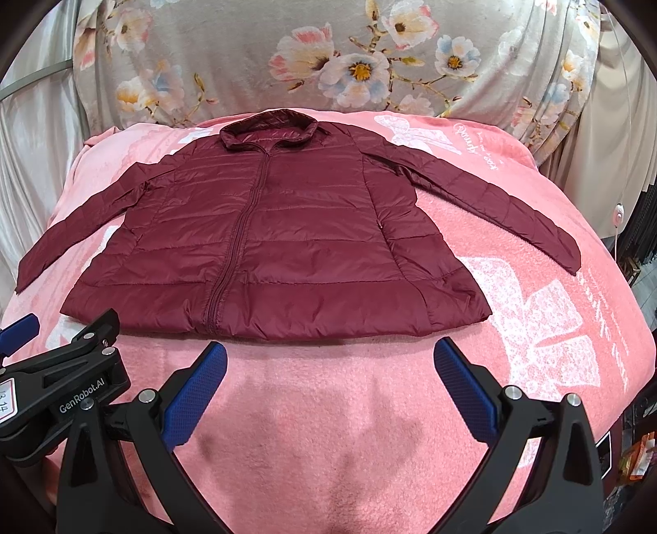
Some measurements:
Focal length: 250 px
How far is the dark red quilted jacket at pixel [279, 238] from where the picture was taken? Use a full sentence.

Along the camera's viewing axis, the dark red quilted jacket at pixel [279, 238] is 28.7 cm out.

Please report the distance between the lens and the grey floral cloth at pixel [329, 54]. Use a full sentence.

In camera coordinates, the grey floral cloth at pixel [329, 54] has a depth of 51.1 cm.

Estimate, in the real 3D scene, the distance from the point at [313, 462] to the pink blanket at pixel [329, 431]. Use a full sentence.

The distance from the point at [313, 462] to the pink blanket at pixel [329, 431] is 2.9 cm.

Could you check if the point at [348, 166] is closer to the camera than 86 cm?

yes

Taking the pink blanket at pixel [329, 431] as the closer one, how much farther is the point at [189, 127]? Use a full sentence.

The depth gap between the pink blanket at pixel [329, 431] and the farther point at [189, 127] is 49.1 cm.

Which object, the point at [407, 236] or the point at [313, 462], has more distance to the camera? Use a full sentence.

Of the point at [407, 236] and the point at [313, 462], the one farther from the camera is the point at [407, 236].

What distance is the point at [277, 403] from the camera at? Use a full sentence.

The point at [277, 403] has a depth from the camera of 18.6 cm.

